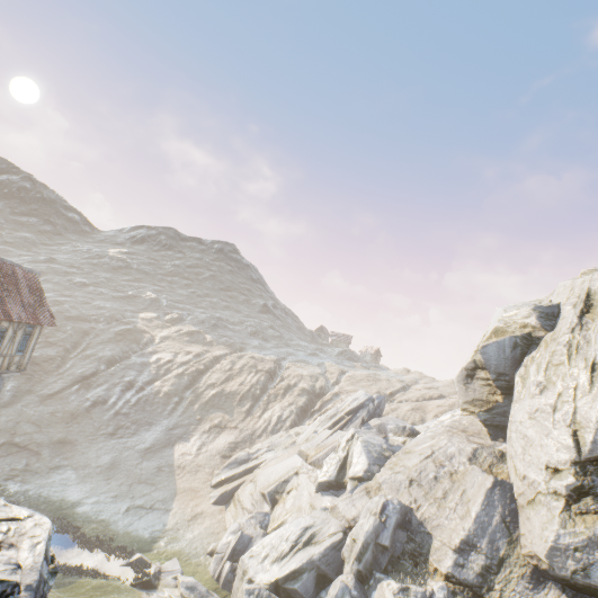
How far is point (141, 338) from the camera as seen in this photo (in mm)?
57872

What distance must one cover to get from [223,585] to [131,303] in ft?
200

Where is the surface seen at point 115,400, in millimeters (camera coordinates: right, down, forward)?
(-20797, 11402, 41355)

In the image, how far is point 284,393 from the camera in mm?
49616

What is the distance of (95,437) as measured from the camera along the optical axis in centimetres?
3585

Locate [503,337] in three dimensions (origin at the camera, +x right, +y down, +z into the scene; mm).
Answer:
(13165, 2431, 23499)

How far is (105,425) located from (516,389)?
37.2 meters

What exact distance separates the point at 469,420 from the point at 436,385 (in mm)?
36327

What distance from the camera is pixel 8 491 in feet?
87.7

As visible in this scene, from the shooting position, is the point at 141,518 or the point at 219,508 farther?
the point at 219,508

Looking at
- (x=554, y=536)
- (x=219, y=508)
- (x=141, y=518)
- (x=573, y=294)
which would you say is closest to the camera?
(x=554, y=536)

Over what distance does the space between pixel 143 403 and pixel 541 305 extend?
131ft

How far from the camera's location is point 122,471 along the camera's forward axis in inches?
1286

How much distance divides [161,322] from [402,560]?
59114 millimetres

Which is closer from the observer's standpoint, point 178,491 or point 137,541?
point 137,541

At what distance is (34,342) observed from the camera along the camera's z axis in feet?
73.3

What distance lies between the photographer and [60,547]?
22984 mm

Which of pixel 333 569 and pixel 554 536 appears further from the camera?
pixel 333 569

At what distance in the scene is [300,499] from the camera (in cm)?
2646

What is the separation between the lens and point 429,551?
1817 centimetres

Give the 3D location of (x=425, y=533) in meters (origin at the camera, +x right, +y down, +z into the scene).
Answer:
(6.41, 11.89, 19.19)

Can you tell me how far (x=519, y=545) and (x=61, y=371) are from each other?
46687 millimetres

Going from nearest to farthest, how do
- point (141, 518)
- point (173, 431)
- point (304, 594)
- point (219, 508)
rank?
point (304, 594) → point (141, 518) → point (219, 508) → point (173, 431)
